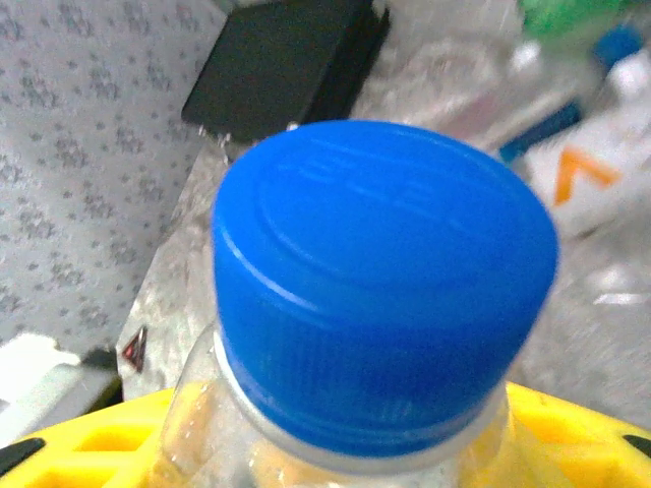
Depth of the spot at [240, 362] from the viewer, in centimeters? around 6cm
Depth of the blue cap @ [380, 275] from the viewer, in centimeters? around 5cm
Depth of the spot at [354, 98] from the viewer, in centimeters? around 47cm
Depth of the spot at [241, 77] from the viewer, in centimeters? around 54cm
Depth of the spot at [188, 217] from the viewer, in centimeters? around 63cm
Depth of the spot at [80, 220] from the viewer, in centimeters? around 61cm
